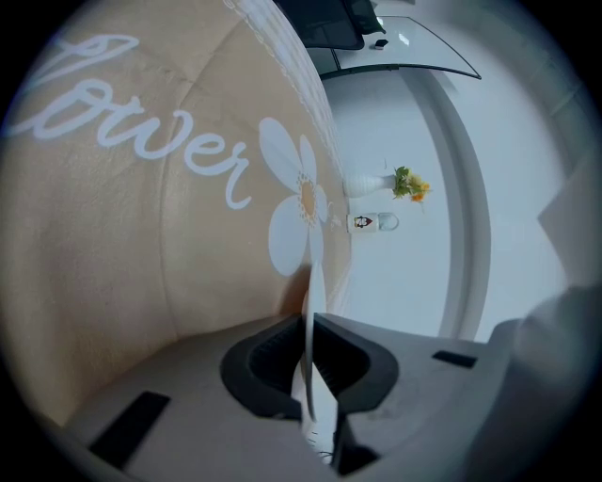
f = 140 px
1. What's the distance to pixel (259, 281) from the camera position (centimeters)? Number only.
7.6
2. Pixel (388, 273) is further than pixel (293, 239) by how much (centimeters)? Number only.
53.8
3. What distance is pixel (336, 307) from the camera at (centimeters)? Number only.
30.3
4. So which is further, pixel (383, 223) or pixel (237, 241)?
pixel (383, 223)
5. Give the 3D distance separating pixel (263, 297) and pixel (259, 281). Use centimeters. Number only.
1.1
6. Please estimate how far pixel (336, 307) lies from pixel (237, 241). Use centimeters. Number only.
30.4
